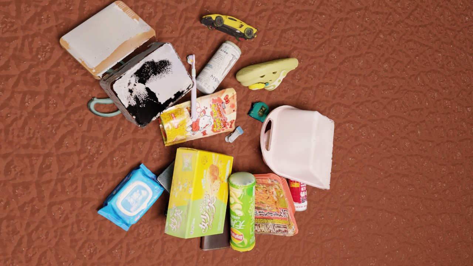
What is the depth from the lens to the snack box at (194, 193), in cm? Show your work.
Edge pixels: (201, 150), (188, 238)
Real size across the line of sight ≈ 22.5 cm
Apparent size = √((201 - 188)² + (238 - 150)²) = 89 px
Focal length ≈ 340 px
Distance from the camera = focal length · real size / apparent size = 340 · 22.5 / 89 = 86.0 cm
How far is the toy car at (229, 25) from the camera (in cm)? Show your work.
Edge pixels: (203, 16), (256, 36)
Real size across the line of sight ≈ 14.9 cm
Apparent size = √((256 - 203)² + (36 - 16)²) = 57 px
Distance from the camera = focal length · real size / apparent size = 340 · 14.9 / 57 = 88.9 cm
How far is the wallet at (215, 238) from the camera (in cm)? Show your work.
Edge pixels: (228, 206), (227, 247)
Real size across the line of sight ≈ 11.8 cm
Apparent size = √((228 - 227)² + (247 - 206)²) = 41 px
Distance from the camera = focal length · real size / apparent size = 340 · 11.8 / 41 = 97.9 cm
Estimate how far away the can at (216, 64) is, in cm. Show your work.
Edge pixels: (234, 44), (199, 91)
Real size across the line of sight ≈ 15.6 cm
Apparent size = √((234 - 199)² + (91 - 44)²) = 59 px
Distance from the camera = focal length · real size / apparent size = 340 · 15.6 / 59 = 89.9 cm
